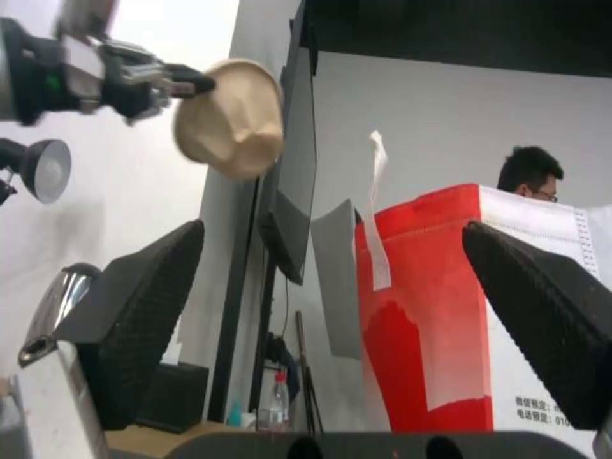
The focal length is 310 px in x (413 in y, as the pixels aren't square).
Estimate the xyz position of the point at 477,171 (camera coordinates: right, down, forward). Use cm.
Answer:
(147.4, -38.6, 265.6)

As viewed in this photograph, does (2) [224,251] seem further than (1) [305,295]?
No

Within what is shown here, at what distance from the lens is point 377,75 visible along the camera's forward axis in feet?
9.498

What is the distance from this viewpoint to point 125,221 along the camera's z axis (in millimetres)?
886

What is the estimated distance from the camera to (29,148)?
700mm

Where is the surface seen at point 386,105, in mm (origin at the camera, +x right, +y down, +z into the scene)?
(732, -859, 2831)

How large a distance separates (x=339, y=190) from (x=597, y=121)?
88.58 inches

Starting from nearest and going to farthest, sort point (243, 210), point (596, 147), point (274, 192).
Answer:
point (274, 192) < point (243, 210) < point (596, 147)

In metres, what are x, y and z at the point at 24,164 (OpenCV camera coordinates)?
(-0.628, -0.112, 0.689)

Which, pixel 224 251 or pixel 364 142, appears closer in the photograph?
pixel 224 251

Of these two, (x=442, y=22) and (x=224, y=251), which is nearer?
(x=224, y=251)

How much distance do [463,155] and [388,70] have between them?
2.939 feet

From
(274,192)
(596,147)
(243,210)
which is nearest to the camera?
(274,192)

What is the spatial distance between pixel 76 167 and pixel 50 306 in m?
0.355

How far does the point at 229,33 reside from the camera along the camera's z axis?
0.943 metres

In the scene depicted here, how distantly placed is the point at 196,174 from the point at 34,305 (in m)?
0.539

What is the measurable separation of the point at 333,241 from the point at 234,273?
892 millimetres

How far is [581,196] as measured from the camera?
2.529 m

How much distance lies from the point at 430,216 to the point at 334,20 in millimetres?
2815

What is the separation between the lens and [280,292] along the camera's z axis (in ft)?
8.609

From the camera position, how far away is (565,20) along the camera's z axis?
2.625 m

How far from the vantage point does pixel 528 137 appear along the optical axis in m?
2.671

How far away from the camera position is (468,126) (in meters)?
2.732
